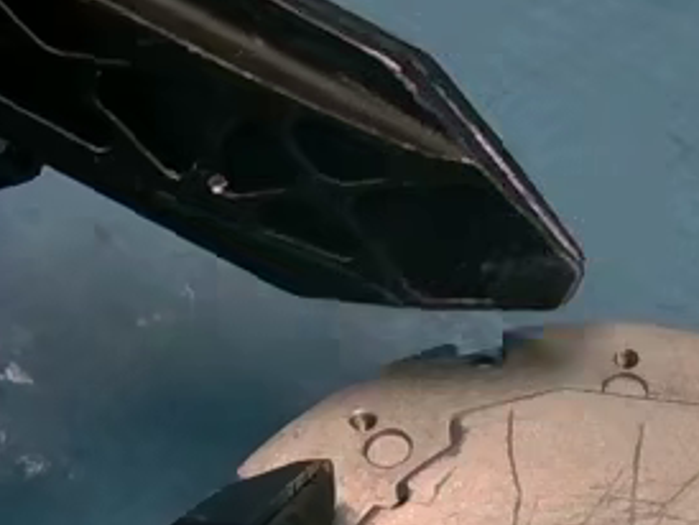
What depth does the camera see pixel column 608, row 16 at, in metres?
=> About 0.259 m.
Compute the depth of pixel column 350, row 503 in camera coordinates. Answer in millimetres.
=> About 103 mm.
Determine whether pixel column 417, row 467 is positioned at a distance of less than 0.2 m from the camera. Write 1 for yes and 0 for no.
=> 1
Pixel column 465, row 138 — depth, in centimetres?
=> About 10.8 cm.
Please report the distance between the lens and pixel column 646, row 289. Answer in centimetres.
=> About 18.5 cm.
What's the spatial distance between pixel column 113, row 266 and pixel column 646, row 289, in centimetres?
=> About 10.4 cm.
